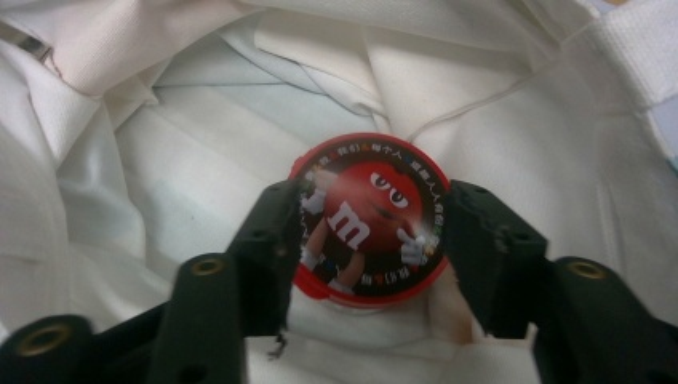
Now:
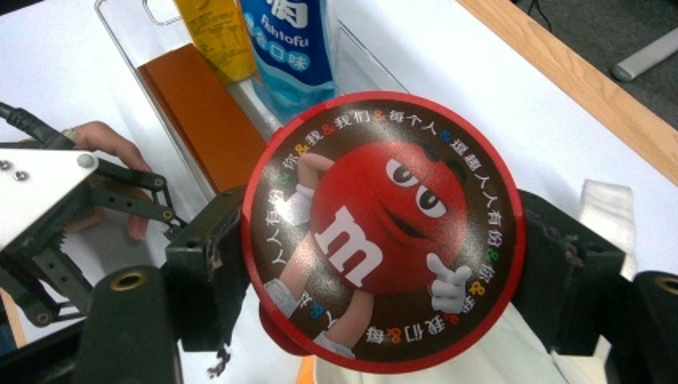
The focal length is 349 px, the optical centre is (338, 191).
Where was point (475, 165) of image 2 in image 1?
moved
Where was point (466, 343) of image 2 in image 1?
on the gripper
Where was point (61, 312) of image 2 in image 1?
out of view
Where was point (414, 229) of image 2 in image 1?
moved
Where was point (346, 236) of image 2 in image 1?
moved
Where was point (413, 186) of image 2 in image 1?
moved
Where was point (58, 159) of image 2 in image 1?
out of view
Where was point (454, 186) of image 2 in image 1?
moved
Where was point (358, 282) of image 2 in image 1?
moved
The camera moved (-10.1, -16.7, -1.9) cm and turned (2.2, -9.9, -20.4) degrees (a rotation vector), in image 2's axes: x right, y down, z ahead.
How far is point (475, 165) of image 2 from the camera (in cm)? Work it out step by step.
In image 1: it moved, so can't triangulate
Depth by eye ≈ 8.2 cm
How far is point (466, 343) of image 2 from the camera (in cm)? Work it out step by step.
In image 1: it moves with the camera, so can't triangulate
Depth by eye ≈ 7.5 cm
